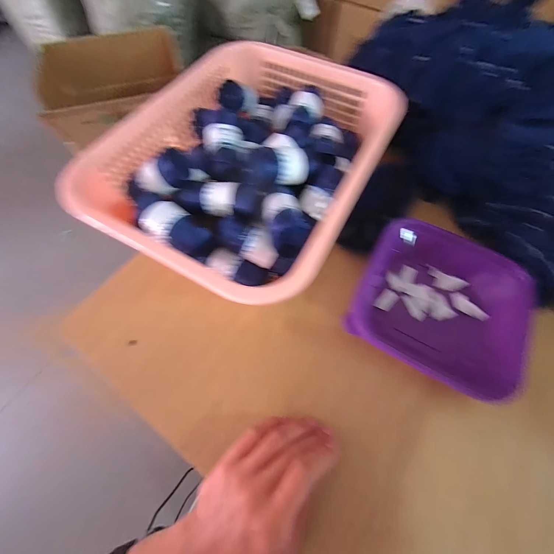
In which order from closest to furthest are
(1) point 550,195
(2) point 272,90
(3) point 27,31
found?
(1) point 550,195, (2) point 272,90, (3) point 27,31

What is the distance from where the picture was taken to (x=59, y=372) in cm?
111.8

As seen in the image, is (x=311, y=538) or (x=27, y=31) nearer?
(x=311, y=538)

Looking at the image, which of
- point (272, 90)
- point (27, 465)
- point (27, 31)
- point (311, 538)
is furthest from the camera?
point (27, 31)

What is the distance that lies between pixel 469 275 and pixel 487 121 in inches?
7.44

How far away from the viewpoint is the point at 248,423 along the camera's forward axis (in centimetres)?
26.8

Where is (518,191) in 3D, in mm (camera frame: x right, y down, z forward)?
(297, -105, 305)

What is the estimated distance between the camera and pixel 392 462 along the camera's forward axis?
254mm

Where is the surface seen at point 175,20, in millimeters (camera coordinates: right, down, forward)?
(-497, -1258, 1214)

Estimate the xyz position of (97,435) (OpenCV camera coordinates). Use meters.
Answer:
(-0.854, 0.751, 1.176)

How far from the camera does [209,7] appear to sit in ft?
4.253

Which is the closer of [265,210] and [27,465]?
[265,210]

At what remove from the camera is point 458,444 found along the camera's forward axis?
0.861ft

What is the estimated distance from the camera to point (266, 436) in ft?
0.765

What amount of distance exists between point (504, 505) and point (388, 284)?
0.802ft

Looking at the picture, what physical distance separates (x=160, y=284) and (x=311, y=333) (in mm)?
203

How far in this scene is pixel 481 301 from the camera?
31.4 centimetres

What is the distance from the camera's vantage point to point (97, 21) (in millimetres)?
1200

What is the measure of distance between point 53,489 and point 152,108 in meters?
1.666

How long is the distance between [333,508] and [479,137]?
45.0 cm

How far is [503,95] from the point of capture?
0.283m

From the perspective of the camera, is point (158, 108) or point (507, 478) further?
point (158, 108)

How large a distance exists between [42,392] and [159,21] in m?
1.796
